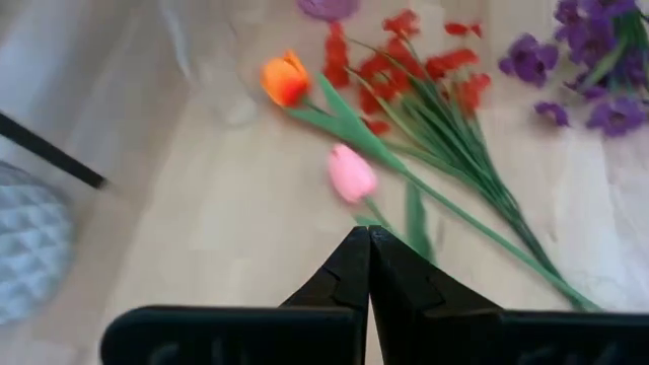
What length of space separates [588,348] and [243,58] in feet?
1.112

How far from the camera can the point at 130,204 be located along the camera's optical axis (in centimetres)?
26.7

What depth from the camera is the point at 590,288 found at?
0.241m

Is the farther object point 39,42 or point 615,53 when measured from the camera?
point 39,42

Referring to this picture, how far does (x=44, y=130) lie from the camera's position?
0.958 ft

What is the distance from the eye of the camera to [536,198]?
26.7cm

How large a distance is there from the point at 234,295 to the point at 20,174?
187 millimetres

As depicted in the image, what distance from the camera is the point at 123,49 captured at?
0.327m

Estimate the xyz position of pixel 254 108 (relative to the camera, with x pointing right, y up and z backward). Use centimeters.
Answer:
(-6.7, 7.0, -29.8)

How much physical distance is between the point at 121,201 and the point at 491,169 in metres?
0.304

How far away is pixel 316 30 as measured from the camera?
1.097 ft

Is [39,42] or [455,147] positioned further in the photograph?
[39,42]

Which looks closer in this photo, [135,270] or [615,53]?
[135,270]

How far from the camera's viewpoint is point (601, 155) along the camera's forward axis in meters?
0.281

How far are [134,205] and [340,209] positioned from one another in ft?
0.551

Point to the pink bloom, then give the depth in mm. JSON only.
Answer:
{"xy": [351, 172], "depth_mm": 244}

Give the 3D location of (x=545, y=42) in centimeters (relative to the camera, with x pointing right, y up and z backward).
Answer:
(22.0, 14.5, -32.8)

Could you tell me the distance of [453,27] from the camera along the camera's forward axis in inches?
11.21
